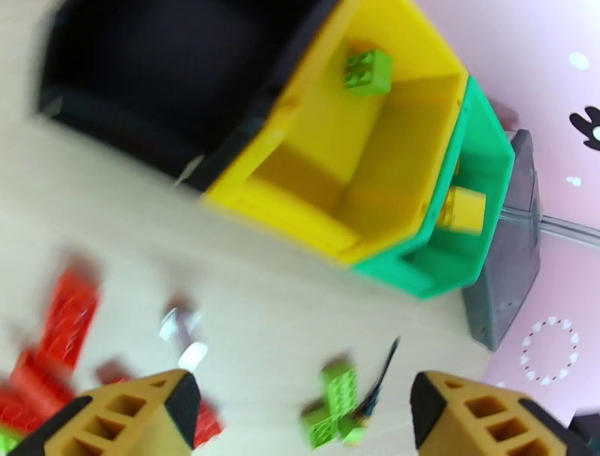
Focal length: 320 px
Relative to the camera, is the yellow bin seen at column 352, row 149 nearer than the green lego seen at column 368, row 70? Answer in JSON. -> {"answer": false}
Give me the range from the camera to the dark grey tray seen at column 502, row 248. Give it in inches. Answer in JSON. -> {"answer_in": 12.9}
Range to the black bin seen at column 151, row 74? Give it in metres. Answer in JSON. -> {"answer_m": 0.161}
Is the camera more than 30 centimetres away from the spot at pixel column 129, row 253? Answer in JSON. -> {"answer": false}
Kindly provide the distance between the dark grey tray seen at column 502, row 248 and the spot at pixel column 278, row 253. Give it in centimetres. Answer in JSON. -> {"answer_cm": 27.5}
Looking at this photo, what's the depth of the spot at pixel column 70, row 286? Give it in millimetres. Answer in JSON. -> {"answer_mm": 147}
